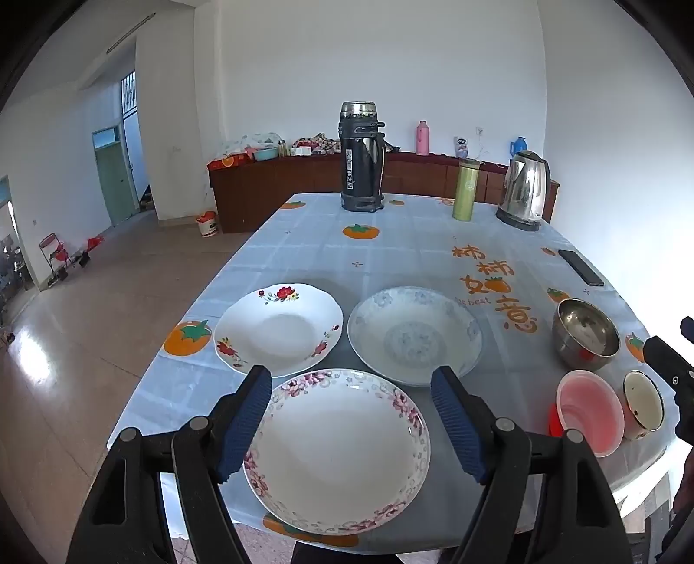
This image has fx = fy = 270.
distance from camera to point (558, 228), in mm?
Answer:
About 1951 mm.
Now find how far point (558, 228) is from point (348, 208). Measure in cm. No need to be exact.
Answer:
About 240 cm.
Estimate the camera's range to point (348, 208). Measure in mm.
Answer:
About 759 mm.
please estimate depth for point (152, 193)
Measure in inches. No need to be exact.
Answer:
About 117 in.
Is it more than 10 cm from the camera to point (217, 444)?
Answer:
No.
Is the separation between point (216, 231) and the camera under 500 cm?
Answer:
Yes.
